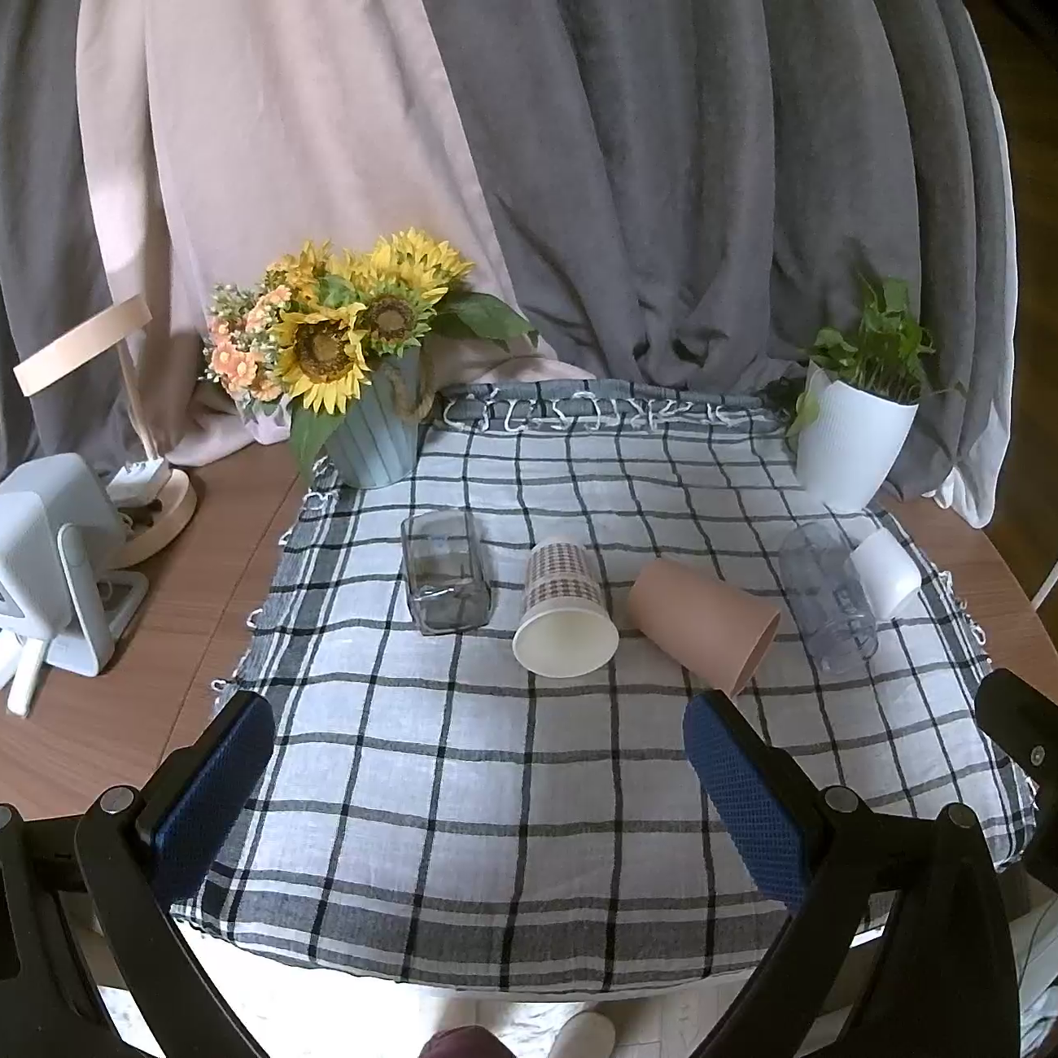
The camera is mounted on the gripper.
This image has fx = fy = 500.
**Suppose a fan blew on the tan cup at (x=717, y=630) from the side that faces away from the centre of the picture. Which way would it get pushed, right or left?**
left

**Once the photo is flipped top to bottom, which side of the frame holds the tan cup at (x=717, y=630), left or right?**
right

